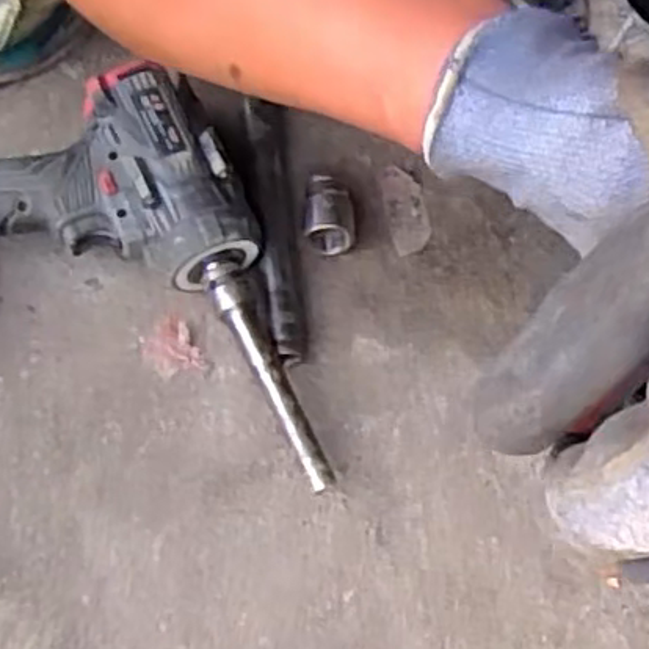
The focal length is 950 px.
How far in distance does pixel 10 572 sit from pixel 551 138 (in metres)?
0.335

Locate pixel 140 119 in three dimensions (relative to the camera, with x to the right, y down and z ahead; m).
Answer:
(-0.094, -0.104, 0.483)

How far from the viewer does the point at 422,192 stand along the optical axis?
546mm

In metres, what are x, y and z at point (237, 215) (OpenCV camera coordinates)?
(-0.044, -0.055, 0.479)

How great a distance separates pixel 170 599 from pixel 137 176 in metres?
0.212

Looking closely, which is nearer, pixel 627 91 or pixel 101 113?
pixel 627 91

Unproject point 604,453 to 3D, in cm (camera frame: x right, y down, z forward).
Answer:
(5.5, 2.6, 18.8)

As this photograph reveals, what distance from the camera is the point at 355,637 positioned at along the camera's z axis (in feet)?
1.500

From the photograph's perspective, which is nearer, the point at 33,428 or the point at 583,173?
the point at 583,173

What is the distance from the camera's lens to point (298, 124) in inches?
21.83

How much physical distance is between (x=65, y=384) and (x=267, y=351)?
11.0 cm

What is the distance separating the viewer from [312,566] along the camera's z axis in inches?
18.44

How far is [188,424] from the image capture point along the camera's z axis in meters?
0.491

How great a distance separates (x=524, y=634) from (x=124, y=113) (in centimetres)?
32.9

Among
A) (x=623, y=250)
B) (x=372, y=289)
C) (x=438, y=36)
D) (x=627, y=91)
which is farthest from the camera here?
(x=372, y=289)

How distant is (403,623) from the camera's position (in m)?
0.461

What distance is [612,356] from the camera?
0.640ft

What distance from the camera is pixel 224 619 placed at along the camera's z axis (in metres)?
0.456

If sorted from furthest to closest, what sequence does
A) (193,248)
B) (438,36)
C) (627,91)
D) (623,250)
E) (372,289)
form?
(372,289) > (193,248) > (438,36) > (627,91) > (623,250)

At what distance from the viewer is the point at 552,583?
1.545 ft

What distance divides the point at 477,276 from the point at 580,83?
267 millimetres

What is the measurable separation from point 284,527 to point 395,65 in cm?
26.0

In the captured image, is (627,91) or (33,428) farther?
(33,428)
